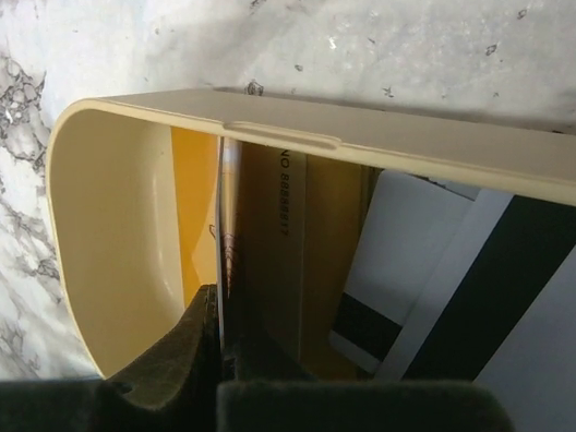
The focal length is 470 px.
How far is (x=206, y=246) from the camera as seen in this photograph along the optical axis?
15.9cm

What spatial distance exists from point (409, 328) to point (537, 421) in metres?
0.031

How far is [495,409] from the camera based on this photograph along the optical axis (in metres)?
0.034

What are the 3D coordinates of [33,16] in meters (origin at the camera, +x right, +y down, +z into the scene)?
(-0.116, -0.090, 0.207)

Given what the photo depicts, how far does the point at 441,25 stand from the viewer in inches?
4.09

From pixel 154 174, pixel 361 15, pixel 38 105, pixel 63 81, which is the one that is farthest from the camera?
pixel 38 105

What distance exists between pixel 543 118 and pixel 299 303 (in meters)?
0.073

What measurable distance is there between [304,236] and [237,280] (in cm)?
2.7

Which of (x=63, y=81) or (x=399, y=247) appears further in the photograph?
(x=63, y=81)

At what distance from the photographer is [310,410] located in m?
0.032

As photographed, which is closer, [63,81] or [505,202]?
[505,202]

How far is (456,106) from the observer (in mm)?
106

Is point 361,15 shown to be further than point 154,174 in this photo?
No

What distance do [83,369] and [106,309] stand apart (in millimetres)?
153

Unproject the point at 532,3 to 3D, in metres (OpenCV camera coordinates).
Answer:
(0.045, -0.039, 0.093)

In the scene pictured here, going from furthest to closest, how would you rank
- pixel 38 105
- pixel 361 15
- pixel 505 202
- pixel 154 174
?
pixel 38 105 → pixel 154 174 → pixel 361 15 → pixel 505 202

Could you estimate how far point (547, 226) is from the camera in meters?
0.090

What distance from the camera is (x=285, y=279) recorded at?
13.3 centimetres

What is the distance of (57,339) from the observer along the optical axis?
30.0 cm

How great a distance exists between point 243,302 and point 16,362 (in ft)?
1.149

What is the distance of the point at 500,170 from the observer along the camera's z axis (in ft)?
0.212

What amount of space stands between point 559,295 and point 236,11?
108 millimetres

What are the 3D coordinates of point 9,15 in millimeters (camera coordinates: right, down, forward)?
(-136, -98, 221)
